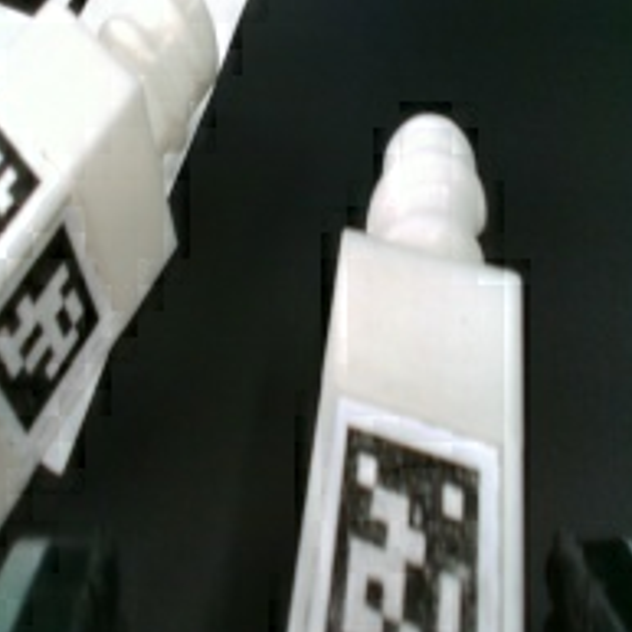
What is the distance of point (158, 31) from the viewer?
0.395 ft

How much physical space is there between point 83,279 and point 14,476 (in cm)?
2.7

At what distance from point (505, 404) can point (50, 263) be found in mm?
84

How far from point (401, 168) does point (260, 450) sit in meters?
0.045

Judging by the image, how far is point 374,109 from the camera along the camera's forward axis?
147mm

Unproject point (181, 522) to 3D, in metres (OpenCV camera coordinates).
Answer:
(-0.028, 0.024, 0.107)

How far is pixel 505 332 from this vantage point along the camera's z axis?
0.281ft

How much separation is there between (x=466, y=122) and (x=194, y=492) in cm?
9.2

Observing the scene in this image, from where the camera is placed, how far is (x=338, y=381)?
0.272 feet

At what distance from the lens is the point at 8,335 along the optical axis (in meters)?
0.096

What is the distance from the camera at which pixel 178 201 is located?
0.448 ft

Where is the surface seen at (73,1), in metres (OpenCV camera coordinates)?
(-0.078, -0.057, 0.165)

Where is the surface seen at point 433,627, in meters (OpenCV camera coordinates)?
(0.016, 0.023, 0.070)

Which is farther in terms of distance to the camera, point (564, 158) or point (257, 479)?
point (564, 158)

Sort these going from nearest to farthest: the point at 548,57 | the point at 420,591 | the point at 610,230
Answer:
the point at 420,591 → the point at 610,230 → the point at 548,57

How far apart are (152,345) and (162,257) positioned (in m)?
0.013

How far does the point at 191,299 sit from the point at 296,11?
0.223 ft

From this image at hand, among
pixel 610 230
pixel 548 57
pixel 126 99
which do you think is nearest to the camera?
pixel 126 99

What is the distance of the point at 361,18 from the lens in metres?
0.161

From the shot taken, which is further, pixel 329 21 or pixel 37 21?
pixel 329 21

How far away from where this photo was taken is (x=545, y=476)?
0.361 feet

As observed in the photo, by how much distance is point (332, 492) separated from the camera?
77mm

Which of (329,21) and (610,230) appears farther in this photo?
(329,21)
